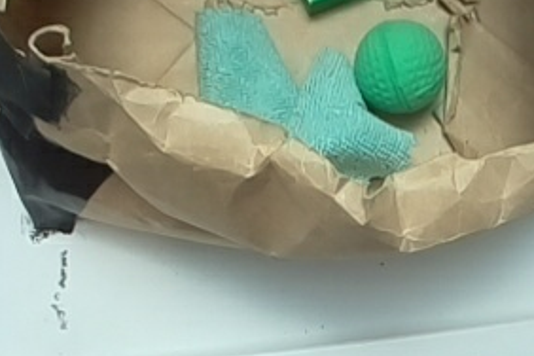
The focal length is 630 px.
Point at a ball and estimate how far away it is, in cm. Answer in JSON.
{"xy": [400, 67], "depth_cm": 26.6}
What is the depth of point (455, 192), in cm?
18.0
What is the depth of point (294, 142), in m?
0.177
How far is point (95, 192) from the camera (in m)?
0.242
